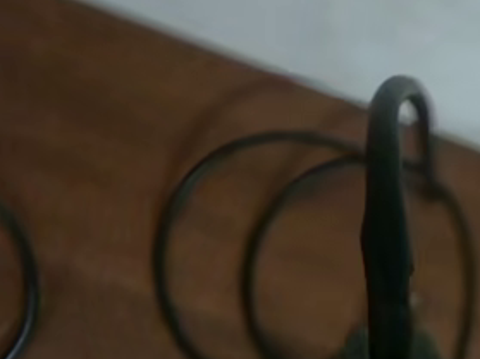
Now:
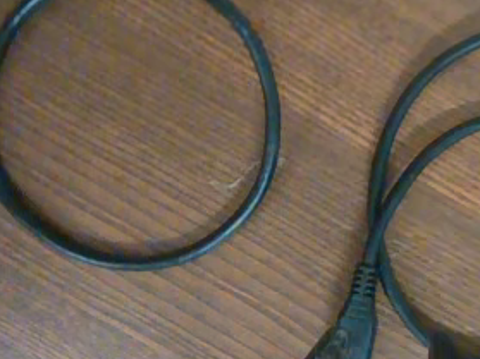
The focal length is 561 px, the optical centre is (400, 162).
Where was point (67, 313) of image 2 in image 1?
out of view
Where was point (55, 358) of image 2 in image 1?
out of view
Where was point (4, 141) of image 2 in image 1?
out of view
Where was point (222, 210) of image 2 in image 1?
out of view
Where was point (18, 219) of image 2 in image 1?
out of view
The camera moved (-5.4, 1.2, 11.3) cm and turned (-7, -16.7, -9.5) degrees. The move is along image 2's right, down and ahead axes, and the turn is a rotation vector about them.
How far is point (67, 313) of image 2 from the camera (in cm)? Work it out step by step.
Same point in image 1: out of view, so can't triangulate
Depth ~ 21.5 cm
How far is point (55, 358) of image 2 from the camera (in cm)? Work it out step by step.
Same point in image 1: out of view, so can't triangulate
Depth ~ 21.2 cm
